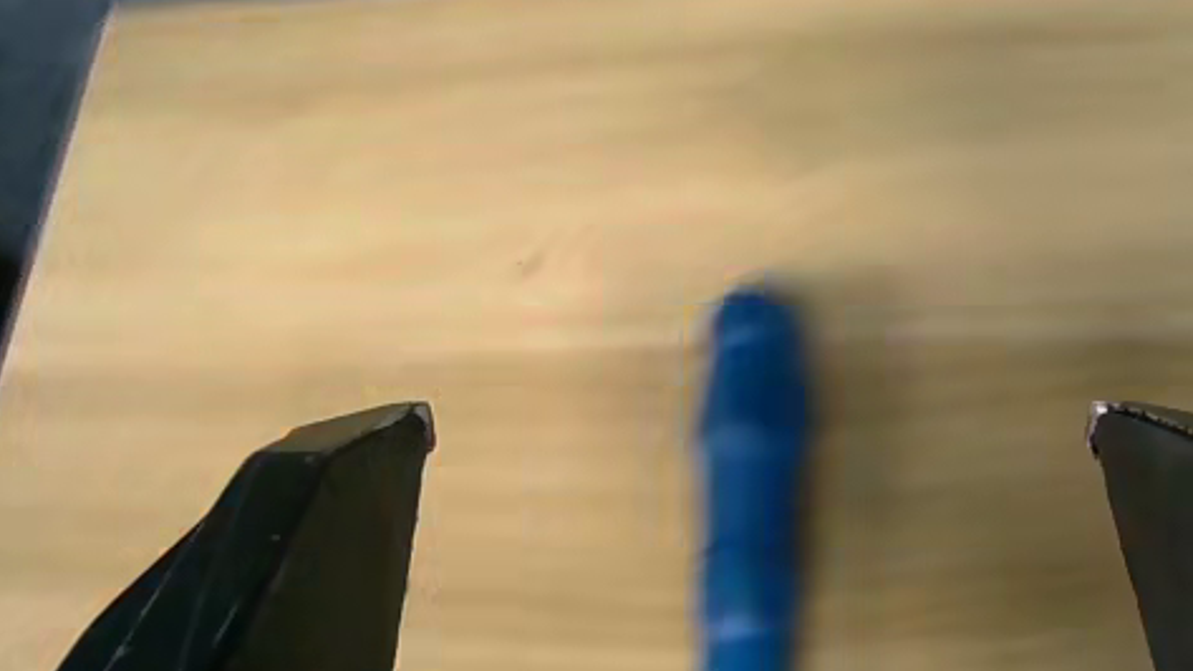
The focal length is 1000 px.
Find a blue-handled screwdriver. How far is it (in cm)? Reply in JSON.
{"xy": [752, 548], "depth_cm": 17.5}
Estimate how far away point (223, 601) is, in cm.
6.5
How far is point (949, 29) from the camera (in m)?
0.22
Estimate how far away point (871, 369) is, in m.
0.20
